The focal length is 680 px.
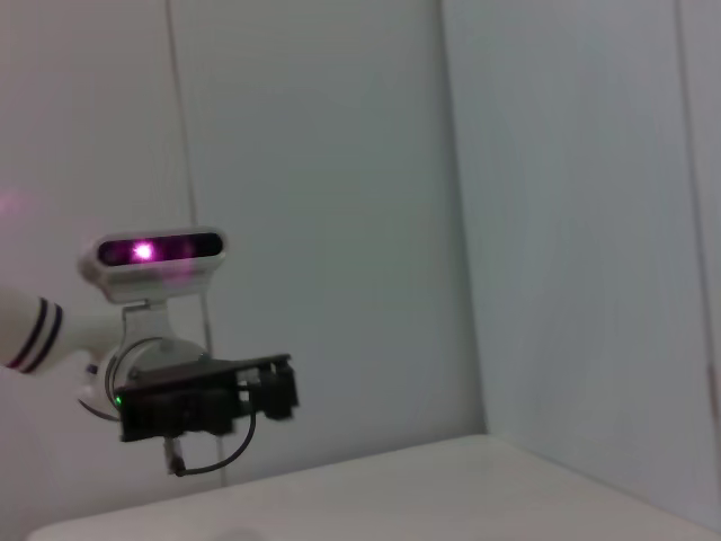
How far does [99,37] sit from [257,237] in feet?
0.955

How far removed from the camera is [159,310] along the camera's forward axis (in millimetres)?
538

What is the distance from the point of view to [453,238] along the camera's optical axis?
0.963 m

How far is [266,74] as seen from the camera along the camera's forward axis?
860 mm

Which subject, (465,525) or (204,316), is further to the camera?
(204,316)

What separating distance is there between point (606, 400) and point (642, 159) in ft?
0.842

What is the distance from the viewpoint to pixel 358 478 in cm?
83.4

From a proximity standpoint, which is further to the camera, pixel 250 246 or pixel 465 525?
pixel 250 246

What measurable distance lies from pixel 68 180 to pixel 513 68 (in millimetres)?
528

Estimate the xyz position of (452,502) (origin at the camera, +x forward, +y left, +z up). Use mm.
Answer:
(736, -90, -245)

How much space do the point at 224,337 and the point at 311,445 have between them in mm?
190

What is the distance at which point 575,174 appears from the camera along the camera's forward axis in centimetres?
71.8

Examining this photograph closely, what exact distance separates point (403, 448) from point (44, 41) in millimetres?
677

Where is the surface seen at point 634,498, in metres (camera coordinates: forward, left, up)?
(0.706, -0.273, -0.231)

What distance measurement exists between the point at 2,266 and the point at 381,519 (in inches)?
19.72

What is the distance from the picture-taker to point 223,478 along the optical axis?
87.8cm

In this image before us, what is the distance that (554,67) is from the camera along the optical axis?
28.59 inches

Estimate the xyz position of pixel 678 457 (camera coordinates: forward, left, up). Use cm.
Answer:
(64.4, -29.0, -17.2)

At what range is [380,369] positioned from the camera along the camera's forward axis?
37.16 inches

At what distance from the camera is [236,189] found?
0.857 m
